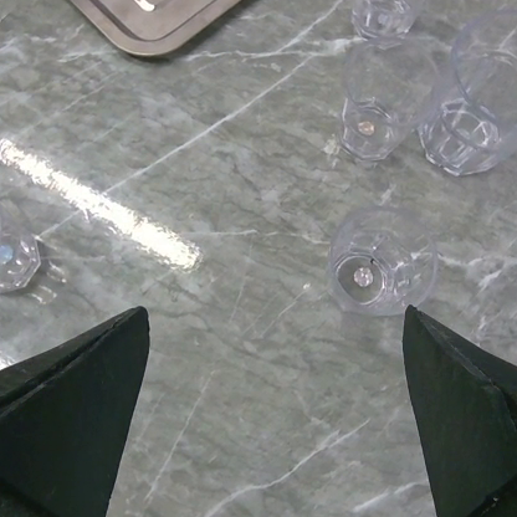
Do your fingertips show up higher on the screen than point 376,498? yes
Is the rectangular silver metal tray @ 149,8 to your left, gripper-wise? yes
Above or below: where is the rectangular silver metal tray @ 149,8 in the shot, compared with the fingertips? above
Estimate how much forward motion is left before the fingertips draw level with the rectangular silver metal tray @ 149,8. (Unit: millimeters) 316 millimeters
